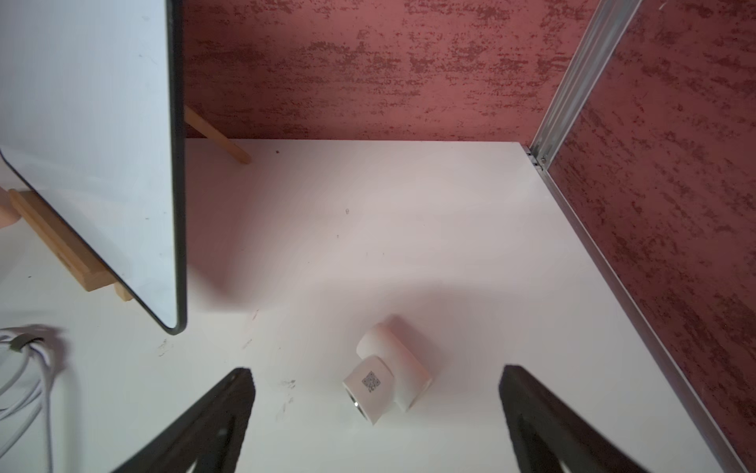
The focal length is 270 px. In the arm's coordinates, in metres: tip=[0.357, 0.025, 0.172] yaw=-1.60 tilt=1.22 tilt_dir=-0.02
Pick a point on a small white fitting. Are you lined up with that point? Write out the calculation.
Small white fitting: pixel (384, 380)
Spot straight below the gripper: (375, 447)
Error right in the picture ≈ 0.007 m
Error up in the picture ≈ 0.035 m
Picture right, in the arm's axes = (cos(yaw), sin(yaw)) = (cos(-1.60), sin(-1.60)) = (-0.029, -1.000)
Picture up, in the arm's axes = (-sin(yaw), cos(yaw)) = (1.000, -0.029)
Move = error right * picture right + error up * picture up = 0.007 * (-0.029, -1.000) + 0.035 * (1.000, -0.029) = (0.035, -0.008) m
New position = tip + move = (0.357, 0.025) + (0.035, -0.008) = (0.392, 0.017) m
Distance to move = sqrt(0.035^2 + (-0.008)^2) = 0.036 m
Lined up (within 0.02 m)? 0.036 >= 0.02, so no
